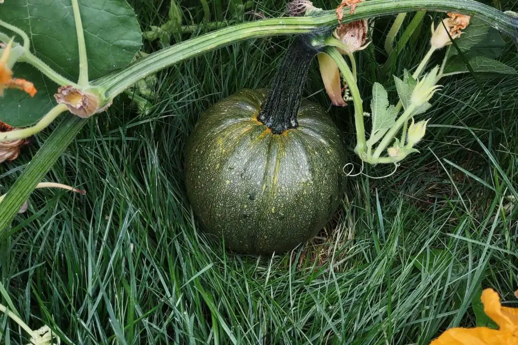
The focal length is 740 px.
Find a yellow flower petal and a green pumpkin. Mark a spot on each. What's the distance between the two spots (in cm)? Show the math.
Yellow flower petal: pixel (331, 79), depth ≈ 82.0 cm
Green pumpkin: pixel (266, 163), depth ≈ 79.8 cm
Offset in the image plane ≈ 11.9 cm
Depth offset = 82.0 - 79.8 = 2.2 cm
Distance = √(offset in the image plane² + depth offset²) = √(11.9² + 2.2²) = 12.1 cm
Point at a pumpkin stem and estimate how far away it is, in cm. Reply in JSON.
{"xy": [288, 86], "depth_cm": 79.9}
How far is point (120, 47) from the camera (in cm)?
71.0
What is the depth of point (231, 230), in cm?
83.1
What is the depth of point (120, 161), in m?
0.892
